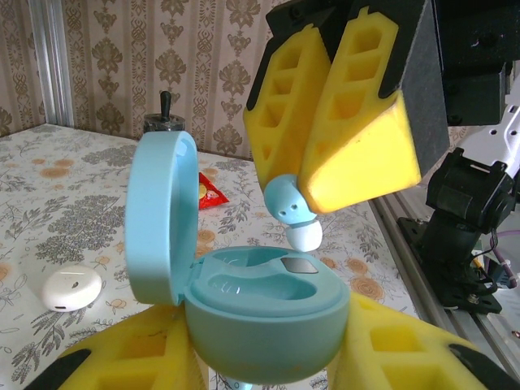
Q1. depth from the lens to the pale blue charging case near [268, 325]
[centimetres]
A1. Depth: 5.8 centimetres.

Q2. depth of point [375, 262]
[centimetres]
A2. Depth: 42.3 centimetres.

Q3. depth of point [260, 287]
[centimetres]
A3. Depth: 7.7 centimetres.

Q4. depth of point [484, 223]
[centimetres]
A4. Depth: 37.1 centimetres.

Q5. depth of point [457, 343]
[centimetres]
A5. Depth: 6.1 centimetres.

